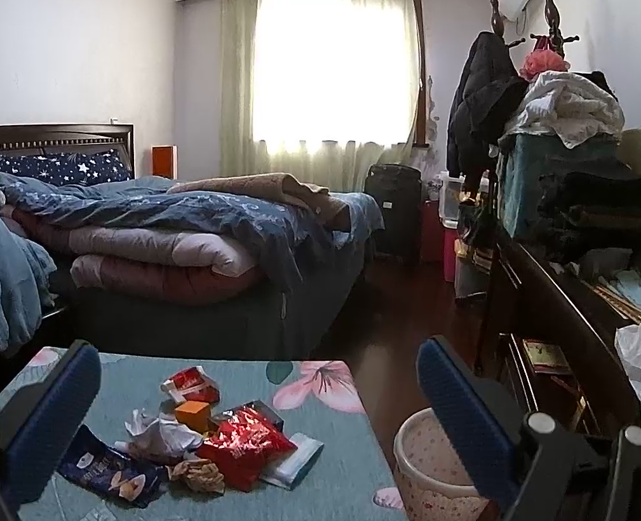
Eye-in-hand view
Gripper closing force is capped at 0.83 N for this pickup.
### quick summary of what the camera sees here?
A cluttered bedroom with an unmade bed, a bright window and a dark piece of furniture, seen past two gripper fingers over a cloth-covered surface with a pile of wrappers and a small orange block.

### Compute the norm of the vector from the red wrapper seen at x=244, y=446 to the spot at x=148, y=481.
About 12.0 cm

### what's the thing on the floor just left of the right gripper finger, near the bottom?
It's a pale, patterned waste bin.

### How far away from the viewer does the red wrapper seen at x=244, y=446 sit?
About 41.2 cm

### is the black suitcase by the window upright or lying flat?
Standing upright

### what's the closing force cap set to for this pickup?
The closing force cap is 0.83 N.

